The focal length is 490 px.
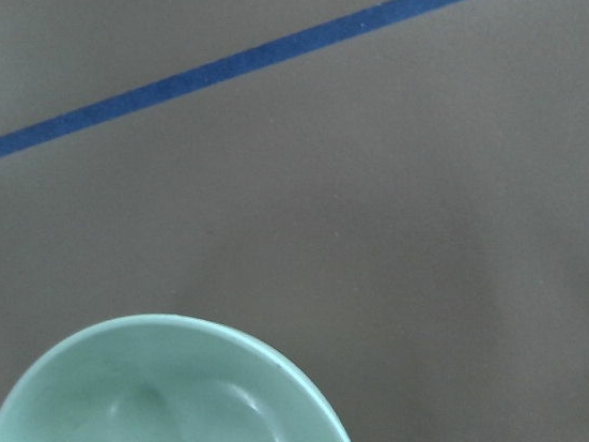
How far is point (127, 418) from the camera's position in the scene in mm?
195

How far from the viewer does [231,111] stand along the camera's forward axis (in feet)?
0.70

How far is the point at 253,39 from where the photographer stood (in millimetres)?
215

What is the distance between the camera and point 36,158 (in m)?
0.23

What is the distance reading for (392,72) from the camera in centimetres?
20.3

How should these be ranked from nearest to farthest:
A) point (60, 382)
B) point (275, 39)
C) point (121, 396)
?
1. point (60, 382)
2. point (121, 396)
3. point (275, 39)

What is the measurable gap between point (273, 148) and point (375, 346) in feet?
0.30

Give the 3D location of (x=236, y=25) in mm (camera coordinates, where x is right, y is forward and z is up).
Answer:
(-25, 217, 86)

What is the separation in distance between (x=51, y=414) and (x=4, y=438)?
16 mm

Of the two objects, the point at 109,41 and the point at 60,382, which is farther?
the point at 109,41

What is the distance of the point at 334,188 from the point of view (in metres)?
0.20

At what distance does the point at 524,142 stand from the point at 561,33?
44 millimetres

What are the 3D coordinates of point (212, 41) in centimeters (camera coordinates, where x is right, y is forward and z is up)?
(-3.6, 21.8, 7.9)

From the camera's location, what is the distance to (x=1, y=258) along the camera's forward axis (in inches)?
9.13

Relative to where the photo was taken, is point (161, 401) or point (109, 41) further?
point (109, 41)

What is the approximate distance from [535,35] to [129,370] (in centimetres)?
20.1

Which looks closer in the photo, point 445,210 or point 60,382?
point 60,382

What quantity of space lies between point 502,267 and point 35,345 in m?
0.21

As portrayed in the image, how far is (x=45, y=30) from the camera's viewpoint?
0.23 metres

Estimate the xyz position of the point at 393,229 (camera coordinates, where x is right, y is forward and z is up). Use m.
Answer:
(0.040, 0.199, -0.003)

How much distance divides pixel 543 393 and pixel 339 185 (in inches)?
4.30

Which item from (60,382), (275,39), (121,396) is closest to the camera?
(60,382)

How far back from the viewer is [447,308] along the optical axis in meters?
0.19
